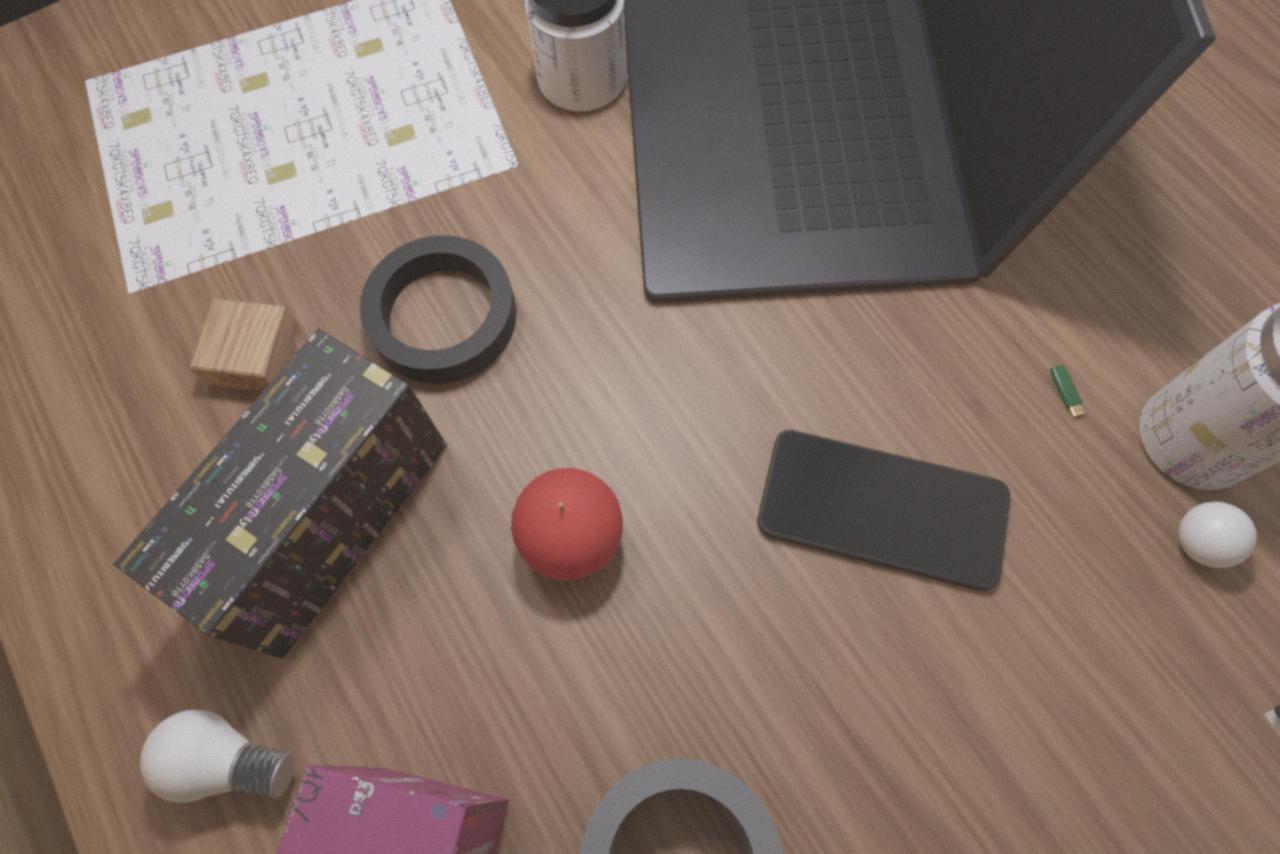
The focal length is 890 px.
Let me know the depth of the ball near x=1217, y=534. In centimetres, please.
52.8 centimetres
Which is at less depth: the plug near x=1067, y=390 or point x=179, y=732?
Point x=179, y=732
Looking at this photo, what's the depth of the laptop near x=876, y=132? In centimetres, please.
66.7 centimetres
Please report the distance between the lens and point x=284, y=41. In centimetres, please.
72.7 centimetres
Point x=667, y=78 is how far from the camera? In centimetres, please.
69.1 centimetres
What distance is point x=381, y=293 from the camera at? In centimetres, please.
61.2 centimetres
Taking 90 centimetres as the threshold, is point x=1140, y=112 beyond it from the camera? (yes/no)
No
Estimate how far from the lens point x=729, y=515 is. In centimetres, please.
57.5 centimetres
